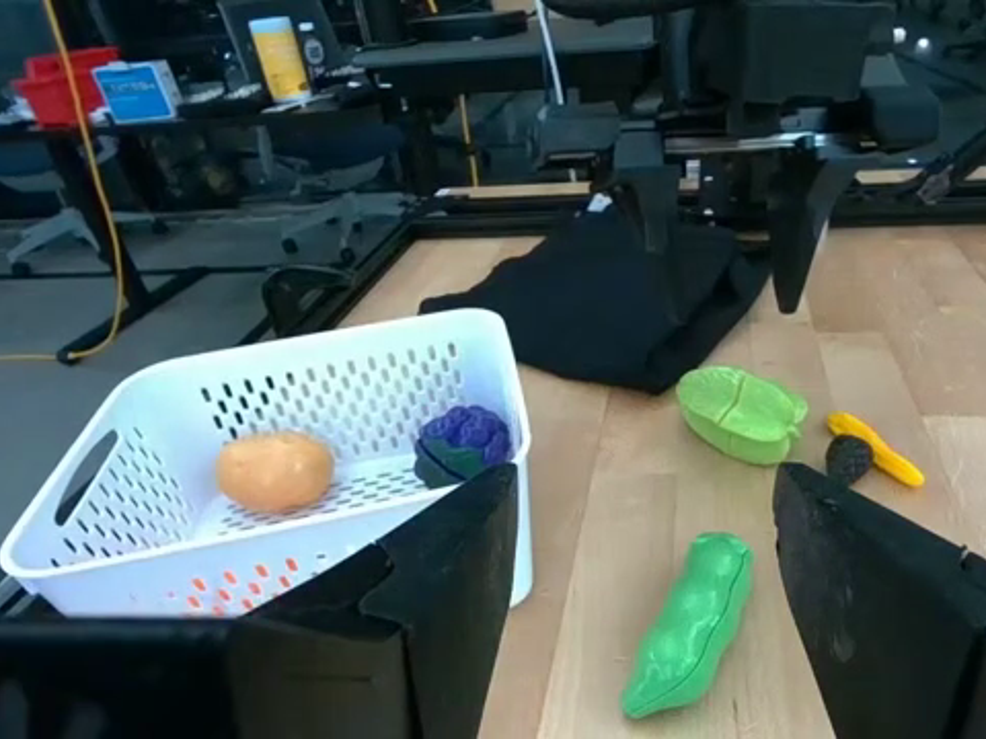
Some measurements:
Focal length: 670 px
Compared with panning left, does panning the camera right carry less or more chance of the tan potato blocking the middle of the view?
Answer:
less
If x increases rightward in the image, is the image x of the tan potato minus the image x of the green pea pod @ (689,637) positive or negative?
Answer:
negative
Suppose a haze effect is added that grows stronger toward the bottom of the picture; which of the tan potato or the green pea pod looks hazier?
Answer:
the green pea pod
